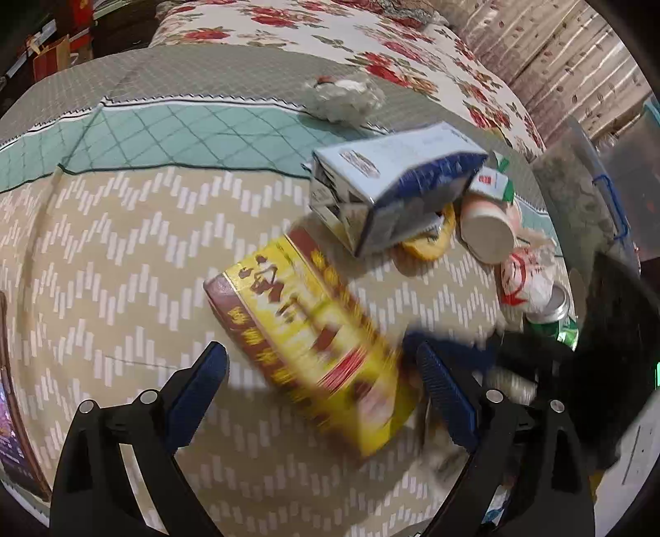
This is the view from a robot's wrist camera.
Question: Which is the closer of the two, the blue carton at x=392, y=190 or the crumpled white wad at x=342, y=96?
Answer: blue carton

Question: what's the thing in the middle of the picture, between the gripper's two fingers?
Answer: a yellow and maroon box

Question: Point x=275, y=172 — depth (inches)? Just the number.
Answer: 6.5

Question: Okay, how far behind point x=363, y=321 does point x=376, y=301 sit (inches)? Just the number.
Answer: 1.4

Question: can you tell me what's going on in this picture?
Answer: a black two-fingered gripper is reaching over a patterned beige cloth toward a yellow and maroon box, with some other packaging and trash-like items lying nearby.

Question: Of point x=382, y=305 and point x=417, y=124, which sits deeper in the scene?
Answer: point x=417, y=124

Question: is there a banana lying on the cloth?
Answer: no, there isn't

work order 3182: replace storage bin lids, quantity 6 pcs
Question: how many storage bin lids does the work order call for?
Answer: 6 pcs

